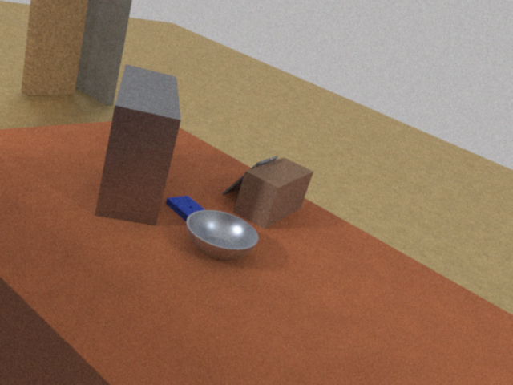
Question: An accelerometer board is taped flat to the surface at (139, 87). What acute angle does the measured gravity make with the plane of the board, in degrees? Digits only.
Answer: 90

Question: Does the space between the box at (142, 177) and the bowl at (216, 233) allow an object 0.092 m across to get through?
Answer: No

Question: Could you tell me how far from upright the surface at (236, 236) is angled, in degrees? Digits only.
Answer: 42

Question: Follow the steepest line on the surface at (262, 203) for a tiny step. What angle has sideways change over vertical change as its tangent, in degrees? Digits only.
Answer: 0

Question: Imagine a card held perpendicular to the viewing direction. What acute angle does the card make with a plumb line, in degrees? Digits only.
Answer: 23

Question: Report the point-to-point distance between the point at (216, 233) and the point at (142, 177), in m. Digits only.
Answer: 0.133

